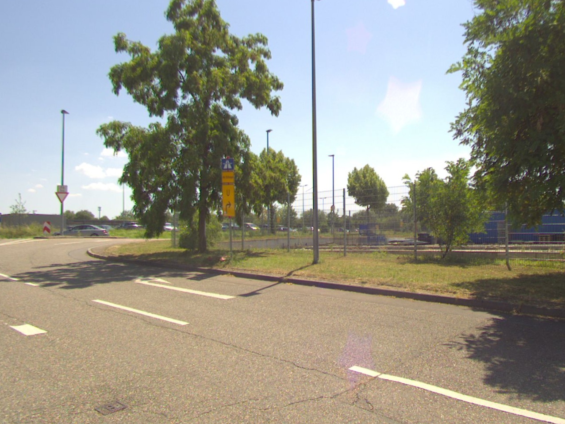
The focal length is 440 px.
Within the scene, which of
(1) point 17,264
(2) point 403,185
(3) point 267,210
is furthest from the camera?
(1) point 17,264

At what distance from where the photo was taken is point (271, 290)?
384 inches

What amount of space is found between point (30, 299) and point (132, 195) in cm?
815

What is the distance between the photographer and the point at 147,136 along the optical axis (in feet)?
56.7

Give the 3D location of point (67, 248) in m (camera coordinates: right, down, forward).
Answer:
(-11.41, 1.94, 24.90)

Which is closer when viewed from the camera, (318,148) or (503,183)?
(503,183)

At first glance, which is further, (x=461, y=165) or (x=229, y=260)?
(x=229, y=260)

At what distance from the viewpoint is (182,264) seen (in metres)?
15.0

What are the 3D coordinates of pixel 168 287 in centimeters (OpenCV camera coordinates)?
(-263, 172, 1068)

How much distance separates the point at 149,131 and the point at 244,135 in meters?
3.75

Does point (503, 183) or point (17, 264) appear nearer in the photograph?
point (503, 183)

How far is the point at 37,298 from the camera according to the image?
9.45 m

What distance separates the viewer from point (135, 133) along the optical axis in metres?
17.1

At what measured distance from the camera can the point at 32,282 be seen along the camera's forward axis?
477 inches

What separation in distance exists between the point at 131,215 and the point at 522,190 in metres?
14.0

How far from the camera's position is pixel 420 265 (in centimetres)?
1198

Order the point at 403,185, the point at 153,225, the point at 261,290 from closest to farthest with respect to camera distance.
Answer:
the point at 261,290 → the point at 403,185 → the point at 153,225

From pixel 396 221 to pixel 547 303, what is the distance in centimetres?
592

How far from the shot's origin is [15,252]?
844 inches

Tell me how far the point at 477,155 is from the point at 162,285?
8026 millimetres

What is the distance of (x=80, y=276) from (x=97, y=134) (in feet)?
18.5

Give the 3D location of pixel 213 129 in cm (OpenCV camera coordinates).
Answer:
(-226, -271, 1516)

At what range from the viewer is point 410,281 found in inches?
373
